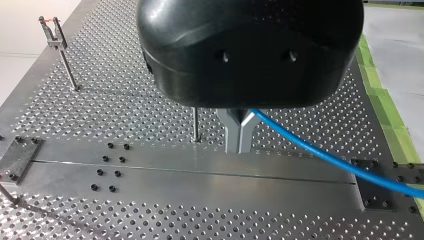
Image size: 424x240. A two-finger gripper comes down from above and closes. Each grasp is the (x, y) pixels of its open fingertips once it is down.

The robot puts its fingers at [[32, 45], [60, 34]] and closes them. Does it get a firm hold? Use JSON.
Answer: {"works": false, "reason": "finger_hits_object"}

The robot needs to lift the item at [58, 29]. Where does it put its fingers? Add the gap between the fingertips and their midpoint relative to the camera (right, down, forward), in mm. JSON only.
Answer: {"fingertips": [[41, 36], [62, 26]], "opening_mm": 46, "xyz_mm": [-307, -180, 578]}

